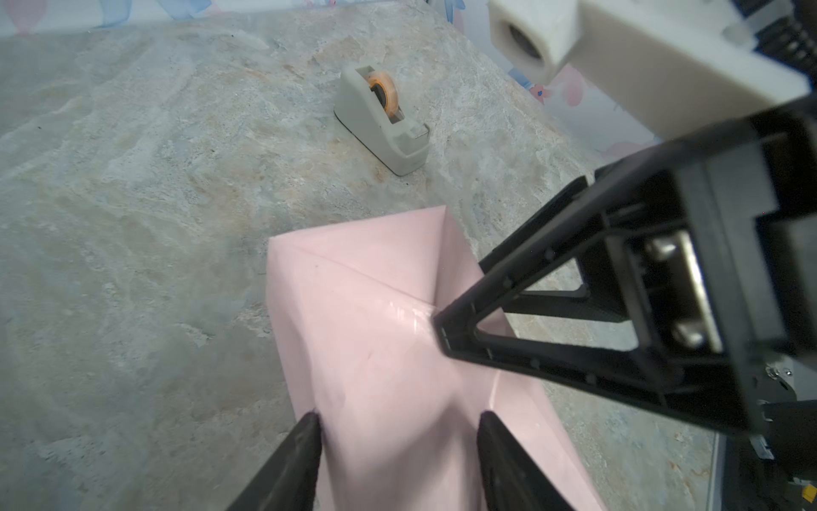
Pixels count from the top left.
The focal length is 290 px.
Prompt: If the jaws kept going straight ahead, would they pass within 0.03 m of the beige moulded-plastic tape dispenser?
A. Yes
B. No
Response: B. No

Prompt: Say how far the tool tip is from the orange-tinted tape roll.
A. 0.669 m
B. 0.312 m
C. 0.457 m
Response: B. 0.312 m

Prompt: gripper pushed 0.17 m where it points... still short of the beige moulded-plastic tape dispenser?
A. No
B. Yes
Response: B. Yes

